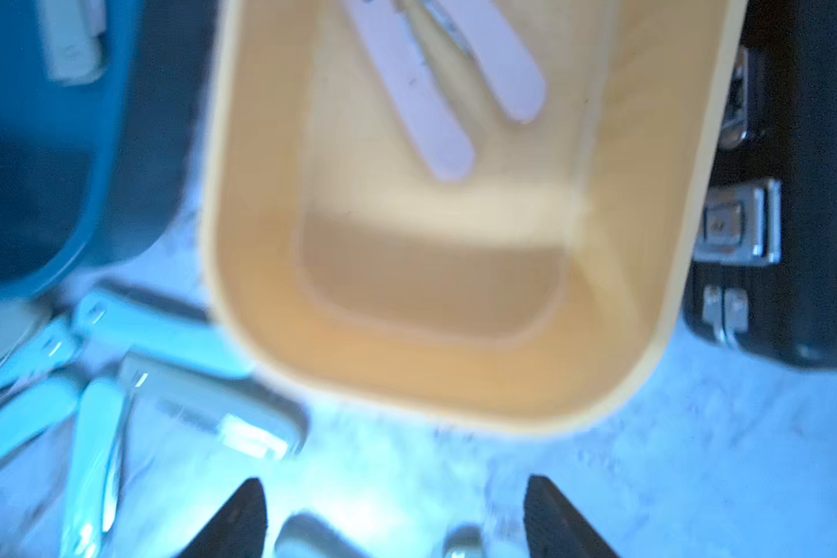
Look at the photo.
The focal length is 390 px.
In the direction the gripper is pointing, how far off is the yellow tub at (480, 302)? approximately 10.4 centimetres
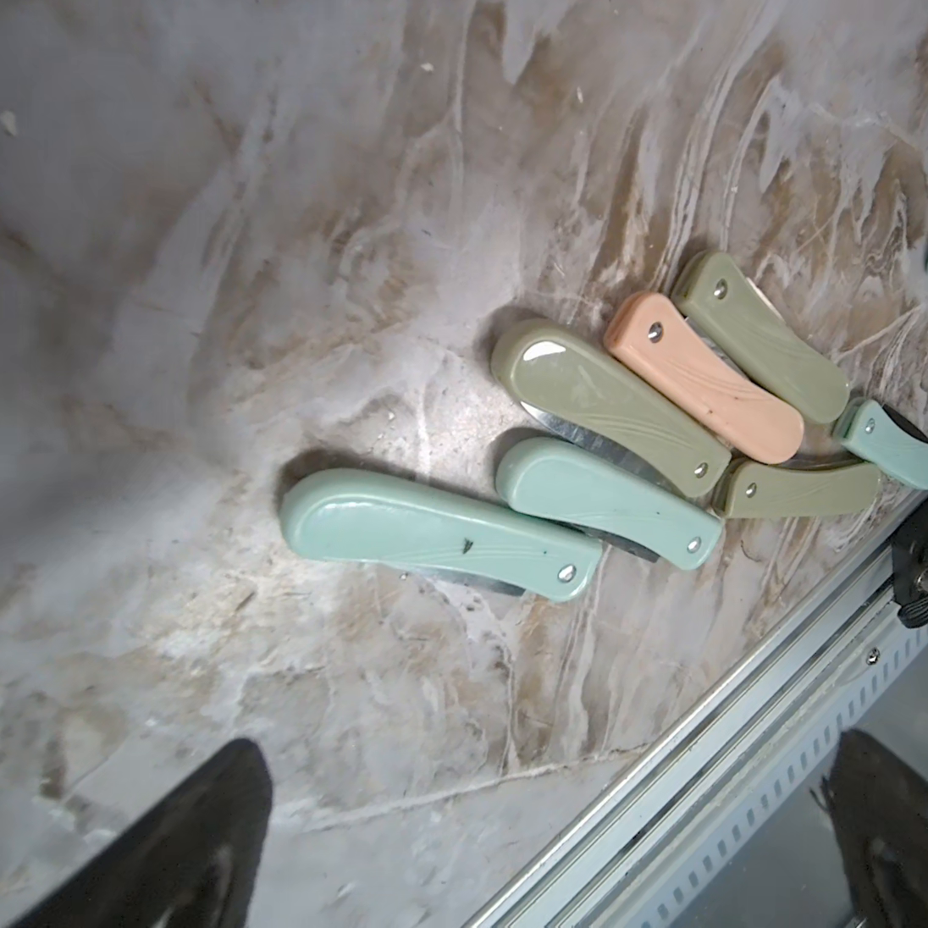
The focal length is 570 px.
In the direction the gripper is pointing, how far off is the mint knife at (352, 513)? approximately 5.3 centimetres
